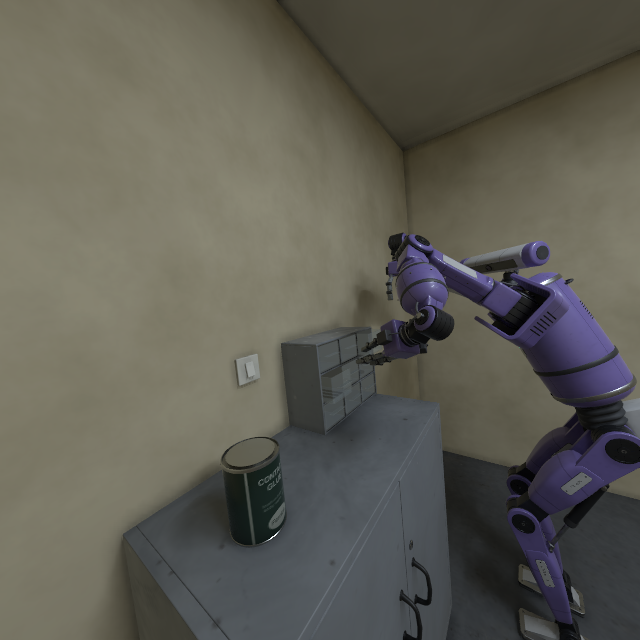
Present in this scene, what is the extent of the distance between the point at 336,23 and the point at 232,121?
29.20 inches

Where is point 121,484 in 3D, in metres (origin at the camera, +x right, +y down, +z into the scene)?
(-0.412, 0.341, 0.532)

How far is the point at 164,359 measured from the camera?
0.60 m

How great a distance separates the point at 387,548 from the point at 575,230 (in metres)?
1.96

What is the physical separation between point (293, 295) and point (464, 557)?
154.3 cm

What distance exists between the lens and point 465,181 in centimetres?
181.8

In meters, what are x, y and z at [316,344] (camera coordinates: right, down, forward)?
(-0.011, 0.077, 0.809)

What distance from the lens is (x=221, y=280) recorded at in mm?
730

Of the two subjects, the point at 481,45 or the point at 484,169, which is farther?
the point at 484,169

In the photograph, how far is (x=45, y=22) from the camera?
0.47 metres

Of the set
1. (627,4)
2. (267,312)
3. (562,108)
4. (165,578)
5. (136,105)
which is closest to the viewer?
(165,578)

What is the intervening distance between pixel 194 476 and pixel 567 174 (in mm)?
2344

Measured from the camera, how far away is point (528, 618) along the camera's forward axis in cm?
100.1

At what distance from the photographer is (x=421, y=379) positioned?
7.118 feet

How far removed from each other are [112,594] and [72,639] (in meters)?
0.07

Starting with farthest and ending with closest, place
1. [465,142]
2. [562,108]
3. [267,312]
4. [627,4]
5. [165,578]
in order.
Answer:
[465,142], [562,108], [627,4], [267,312], [165,578]

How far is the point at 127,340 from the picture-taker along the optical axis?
548 mm

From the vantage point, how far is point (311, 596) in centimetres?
38.3

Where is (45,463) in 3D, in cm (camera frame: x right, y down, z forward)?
(-47.9, 25.0, 44.8)

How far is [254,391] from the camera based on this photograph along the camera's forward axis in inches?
31.90

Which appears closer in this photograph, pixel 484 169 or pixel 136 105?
pixel 136 105

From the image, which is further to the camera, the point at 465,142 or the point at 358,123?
the point at 465,142

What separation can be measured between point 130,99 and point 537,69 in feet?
6.46
